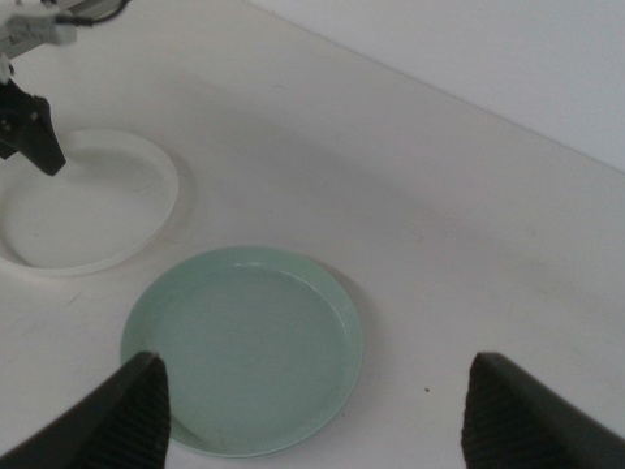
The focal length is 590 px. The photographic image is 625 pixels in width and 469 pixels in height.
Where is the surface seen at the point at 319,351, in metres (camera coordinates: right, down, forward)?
(0.006, 0.091, 0.461)

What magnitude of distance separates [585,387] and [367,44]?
488 mm

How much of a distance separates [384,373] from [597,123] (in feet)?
1.202

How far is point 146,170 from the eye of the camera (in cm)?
59.6

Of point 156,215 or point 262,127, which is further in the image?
point 262,127

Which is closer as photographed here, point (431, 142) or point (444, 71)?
point (431, 142)

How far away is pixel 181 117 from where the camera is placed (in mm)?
657

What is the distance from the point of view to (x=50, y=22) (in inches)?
20.85

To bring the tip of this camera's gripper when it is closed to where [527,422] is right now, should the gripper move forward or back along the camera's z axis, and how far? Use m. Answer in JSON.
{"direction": "back", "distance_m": 0.025}

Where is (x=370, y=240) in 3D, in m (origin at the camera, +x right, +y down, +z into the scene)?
(0.053, 0.005, 0.545)

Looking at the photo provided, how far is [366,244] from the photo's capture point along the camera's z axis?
0.541 metres

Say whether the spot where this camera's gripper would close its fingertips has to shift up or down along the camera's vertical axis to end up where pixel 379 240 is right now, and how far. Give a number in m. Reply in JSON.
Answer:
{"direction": "up", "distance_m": 0.027}

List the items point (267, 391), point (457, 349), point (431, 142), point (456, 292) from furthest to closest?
point (431, 142) > point (456, 292) > point (457, 349) > point (267, 391)

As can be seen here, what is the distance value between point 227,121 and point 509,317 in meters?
0.360

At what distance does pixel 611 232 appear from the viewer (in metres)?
0.562

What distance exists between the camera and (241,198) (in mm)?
576

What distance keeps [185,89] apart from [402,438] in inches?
18.44

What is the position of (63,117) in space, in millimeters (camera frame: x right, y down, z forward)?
(-281, -131, 652)

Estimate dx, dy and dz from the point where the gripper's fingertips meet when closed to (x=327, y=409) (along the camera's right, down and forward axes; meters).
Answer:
(0.010, 0.092, 0.302)

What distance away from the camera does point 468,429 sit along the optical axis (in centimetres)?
11.8

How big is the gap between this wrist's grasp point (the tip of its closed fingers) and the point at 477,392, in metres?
0.031

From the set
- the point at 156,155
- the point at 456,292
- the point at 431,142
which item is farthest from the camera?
the point at 431,142

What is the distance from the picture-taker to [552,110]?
651 mm

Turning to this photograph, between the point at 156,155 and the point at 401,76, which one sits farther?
the point at 401,76

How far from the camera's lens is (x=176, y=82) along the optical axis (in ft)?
2.299

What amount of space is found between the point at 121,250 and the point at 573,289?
397 millimetres

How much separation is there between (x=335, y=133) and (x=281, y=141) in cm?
5.9
